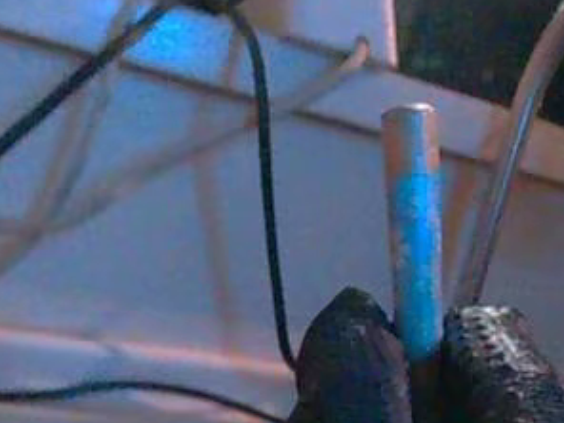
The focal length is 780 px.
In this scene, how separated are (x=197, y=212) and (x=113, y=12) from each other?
11.7cm

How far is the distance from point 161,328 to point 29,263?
0.09m

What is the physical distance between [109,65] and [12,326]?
0.16 m

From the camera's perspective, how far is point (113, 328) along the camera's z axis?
1.529 ft

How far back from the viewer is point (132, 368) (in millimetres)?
466

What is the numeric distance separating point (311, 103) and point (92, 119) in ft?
0.39

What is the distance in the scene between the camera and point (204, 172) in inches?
17.81

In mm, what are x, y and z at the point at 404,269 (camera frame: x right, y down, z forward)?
(15, 7, 91)

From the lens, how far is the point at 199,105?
17.43 inches

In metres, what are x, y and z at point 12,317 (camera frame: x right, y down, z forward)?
(-0.151, 0.061, 0.447)

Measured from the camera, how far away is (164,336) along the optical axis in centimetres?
47.6

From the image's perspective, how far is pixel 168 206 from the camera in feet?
1.49

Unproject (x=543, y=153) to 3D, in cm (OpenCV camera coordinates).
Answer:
(17.3, -3.8, 50.1)

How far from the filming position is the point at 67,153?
0.43 m

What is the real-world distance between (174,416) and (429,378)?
1.285 feet

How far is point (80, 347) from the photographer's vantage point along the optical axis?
457mm

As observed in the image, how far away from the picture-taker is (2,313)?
445 millimetres

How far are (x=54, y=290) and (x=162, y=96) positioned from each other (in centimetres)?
12.6
